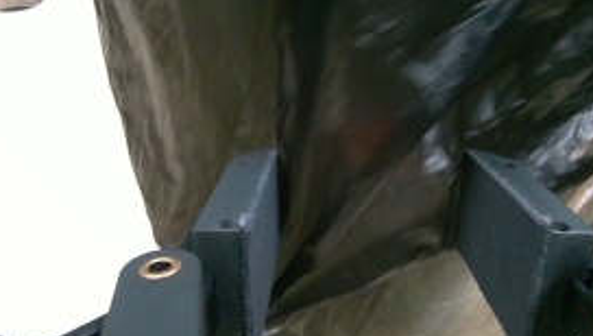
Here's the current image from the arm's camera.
[request] The bag at pixel (x=380, y=112) — depth? I need it in centimetres. Number only.
[reply] 8.7
[request] What's the camera depth reading for the surface at (x=83, y=29)? I need it in centimetres. Number only.
[reply] 39.9
[request] Where along the depth axis is the table at pixel (x=1, y=136), counting from the camera? I need it in centimetres. Number only.
[reply] 29.7
[request] How far from the camera would you say the surface at (x=543, y=18) is? I need it in centimetres. Number only.
[reply] 8.1
[request] does the surface at (x=81, y=304) sit closer to the lens than the surface at (x=506, y=123) does
Answer yes or no.
[reply] no
[request] Give me the depth of the surface at (x=572, y=94). I need it in centimetres. Number only.
[reply] 9.0
